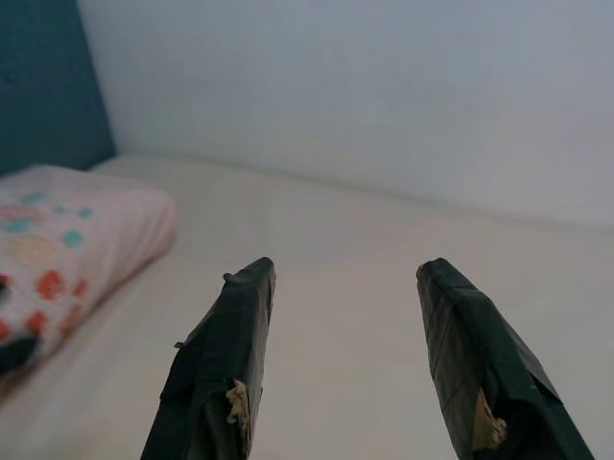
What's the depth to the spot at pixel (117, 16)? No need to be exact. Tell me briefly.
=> Maybe 34 inches.
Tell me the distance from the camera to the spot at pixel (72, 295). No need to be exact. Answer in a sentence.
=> I'd estimate 20 inches.
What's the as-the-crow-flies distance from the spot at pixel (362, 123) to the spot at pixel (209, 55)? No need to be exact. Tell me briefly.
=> Approximately 14 inches.
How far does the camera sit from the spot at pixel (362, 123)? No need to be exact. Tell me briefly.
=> About 33 inches.
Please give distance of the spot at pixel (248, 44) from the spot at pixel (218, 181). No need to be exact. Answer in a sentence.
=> My estimate is 12 inches.
